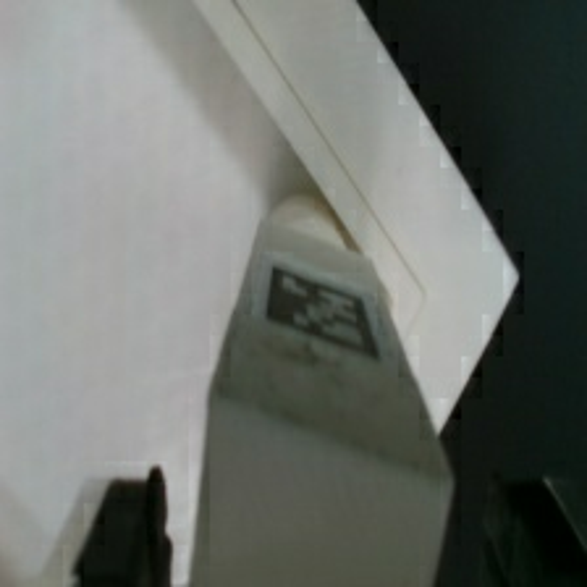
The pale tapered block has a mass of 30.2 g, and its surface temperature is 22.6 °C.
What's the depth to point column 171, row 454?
157 millimeters
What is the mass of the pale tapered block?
The pale tapered block has a mass of 30.2 g.
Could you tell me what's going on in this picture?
A pale tapered block with a patterned tag sits between dark gripper fingers, its rounded tip near the raised edge of a white panel, with a dark area off to the right.
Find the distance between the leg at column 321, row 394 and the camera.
58 millimeters
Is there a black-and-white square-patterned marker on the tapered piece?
Yes, a black-and-white patterned marker is stuck on it.
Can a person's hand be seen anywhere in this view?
No, there is no hand in view.
